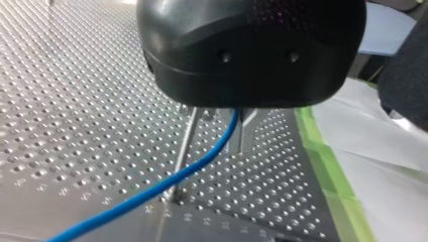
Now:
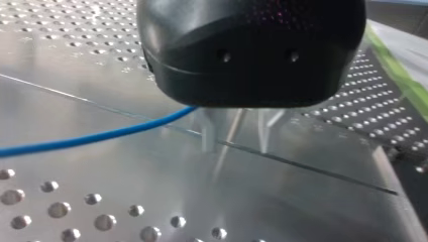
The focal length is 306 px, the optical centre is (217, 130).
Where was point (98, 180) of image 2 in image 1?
out of view
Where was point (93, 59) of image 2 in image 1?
[34, 184]
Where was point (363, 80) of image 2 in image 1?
[278, 154]
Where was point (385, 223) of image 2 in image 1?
out of view
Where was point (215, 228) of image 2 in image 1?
out of view
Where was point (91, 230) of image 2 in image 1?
out of view
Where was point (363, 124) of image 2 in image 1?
[265, 211]
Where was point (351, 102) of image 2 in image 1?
[260, 186]
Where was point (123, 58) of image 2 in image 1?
[62, 176]
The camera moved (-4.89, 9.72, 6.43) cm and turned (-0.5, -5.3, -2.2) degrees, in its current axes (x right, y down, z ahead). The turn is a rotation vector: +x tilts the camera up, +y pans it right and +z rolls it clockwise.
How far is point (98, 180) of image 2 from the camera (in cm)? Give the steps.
Same point in image 1: out of view, so can't triangulate
Estimated depth ≈ 14.8 cm
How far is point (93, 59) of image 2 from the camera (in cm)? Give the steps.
Same point in image 1: (34, 184)
Lens distortion: small
Without the rotation = (34, 184) rotated by (0.5, 5.3, 2.2) degrees = (69, 173)
Parallax in y = 173 − 59 = 114 px
Pixels from centre = 173 − 130 = 43 px
Depth = (focal length × move down − pixels from centre × move ahead) ÷ parallax = (306 × 9.72 − 43 × 6.43) ÷ 114 = (2974.32 − 276.49) ÷ 114 = 2697.83 ÷ 114 = 23.7 cm
